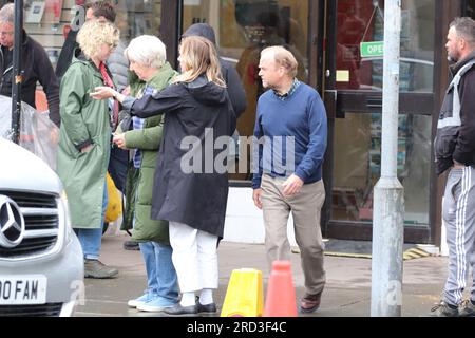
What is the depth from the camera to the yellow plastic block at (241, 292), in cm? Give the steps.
Opposite edges: (241, 268), (241, 316)
Actual size parallel to the image plane ≈ 29.1 cm
Size in the image = 316 - 268 = 48 px
Focal length ≈ 2030 px
Distance from the camera = focal length * actual size / size in the image = 2030 * 29.1 / 48 = 1230.7 cm
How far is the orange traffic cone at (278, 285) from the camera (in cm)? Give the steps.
Opposite edges: (280, 260), (280, 316)
Actual size parallel to the image plane ≈ 29.8 cm
Size in the image = 316 - 260 = 56 px
Distance from the camera = focal length * actual size / size in the image = 2030 * 29.8 / 56 = 1080.2 cm
